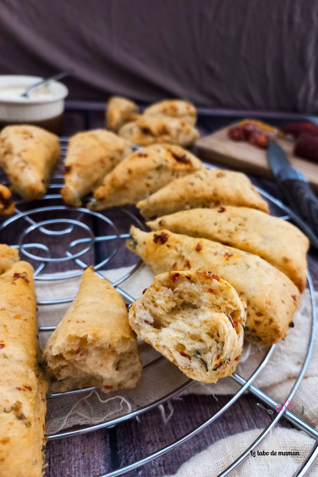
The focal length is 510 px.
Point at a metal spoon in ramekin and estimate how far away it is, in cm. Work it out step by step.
Pixel: (46, 81)
Edge pixels: (21, 95), (72, 69)
Size in the image = sqrt((72 - 21)^2 + (95 - 69)^2) = 57 px
Actual size: about 6.4 cm
Depth = focal length * actual size / size in the image = 510 * 6.4 / 57 = 57.3 cm
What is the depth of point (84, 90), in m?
0.71
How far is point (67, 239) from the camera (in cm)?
42.7
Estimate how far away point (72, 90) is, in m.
0.71
